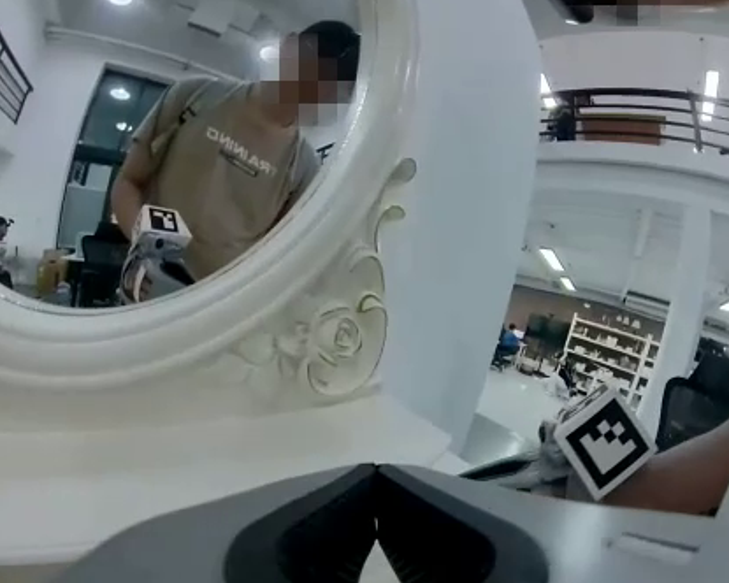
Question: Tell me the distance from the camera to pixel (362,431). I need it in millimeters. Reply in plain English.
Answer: The image puts pixel (362,431) at a depth of 274 mm.

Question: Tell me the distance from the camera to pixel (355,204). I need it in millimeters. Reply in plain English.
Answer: The image puts pixel (355,204) at a depth of 278 mm.

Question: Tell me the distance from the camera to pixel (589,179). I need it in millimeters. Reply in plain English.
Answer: The image puts pixel (589,179) at a depth of 2131 mm.

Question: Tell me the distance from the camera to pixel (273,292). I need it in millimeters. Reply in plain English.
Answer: The image puts pixel (273,292) at a depth of 230 mm.

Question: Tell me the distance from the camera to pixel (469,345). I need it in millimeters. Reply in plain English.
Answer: The image puts pixel (469,345) at a depth of 617 mm.

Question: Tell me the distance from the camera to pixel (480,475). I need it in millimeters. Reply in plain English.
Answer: The image puts pixel (480,475) at a depth of 214 mm.

